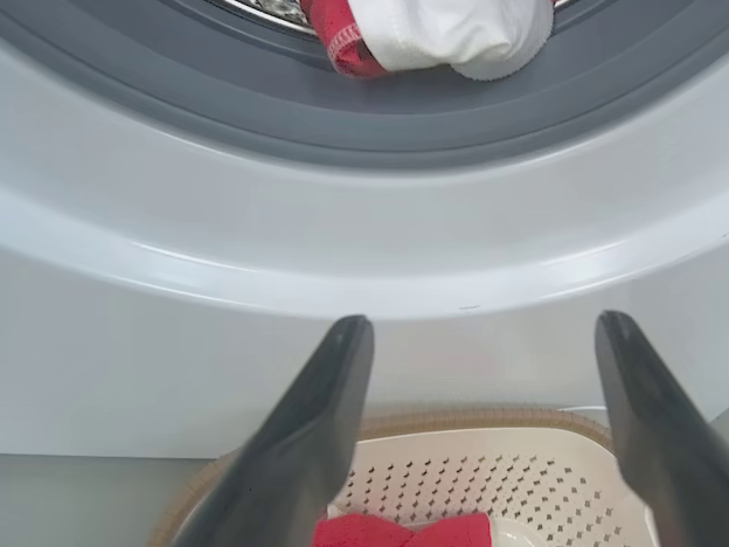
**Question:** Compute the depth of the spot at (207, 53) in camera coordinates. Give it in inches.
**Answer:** approx. 9.2 inches

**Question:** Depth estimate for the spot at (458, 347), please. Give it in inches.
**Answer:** approx. 11.9 inches

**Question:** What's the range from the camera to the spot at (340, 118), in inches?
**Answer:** approx. 9.0 inches

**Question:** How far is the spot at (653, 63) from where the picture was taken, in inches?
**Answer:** approx. 7.1 inches

